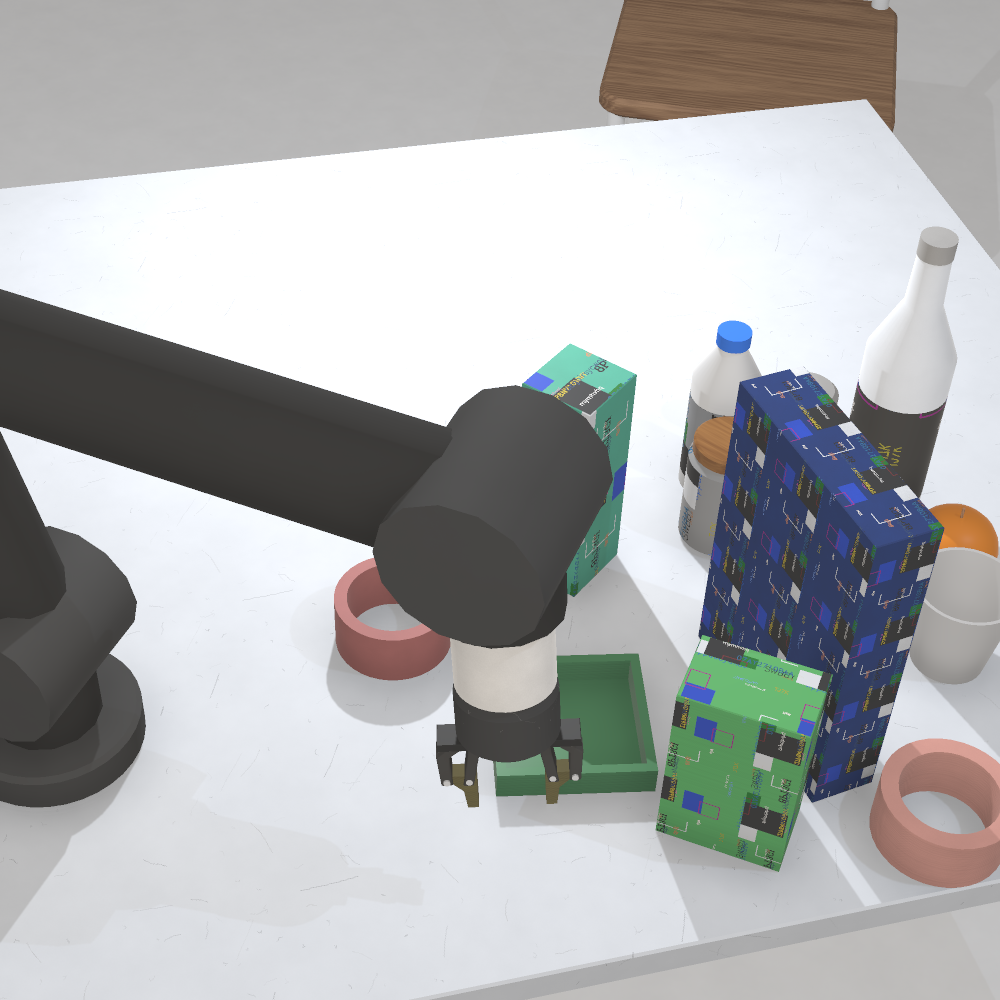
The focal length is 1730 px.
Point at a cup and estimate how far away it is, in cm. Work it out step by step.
Pixel: (963, 598)
Opposite edges: (944, 682), (981, 551)
Apparent size = √((981 − 944)² + (682 − 551)²) = 136 px
Real size ≈ 11.2 cm
Depth = focal length × real size / apparent size = 1730 × 11.2 / 136 = 142.5 cm
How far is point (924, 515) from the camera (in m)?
1.171
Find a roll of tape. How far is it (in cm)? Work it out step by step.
Pixel: (925, 842)
Opposite edges: (934, 738), (934, 885)
Apparent size = 885 − 738 = 147 px
Real size ≈ 11.1 cm
Depth = focal length × real size / apparent size = 1730 × 11.1 / 147 = 130.6 cm
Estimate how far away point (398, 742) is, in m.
1.365
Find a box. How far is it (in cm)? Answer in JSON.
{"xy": [820, 563], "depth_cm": 122.5}
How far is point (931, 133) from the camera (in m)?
3.419
